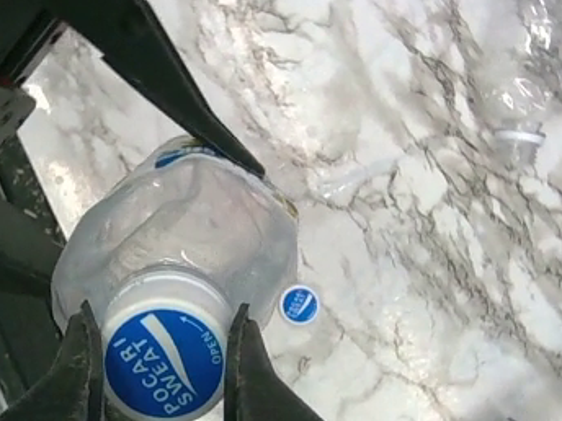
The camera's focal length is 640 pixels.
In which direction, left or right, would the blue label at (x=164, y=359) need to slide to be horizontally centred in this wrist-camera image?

Right

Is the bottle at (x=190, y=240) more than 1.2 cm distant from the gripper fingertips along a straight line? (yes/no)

Yes

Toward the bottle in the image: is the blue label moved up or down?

Up

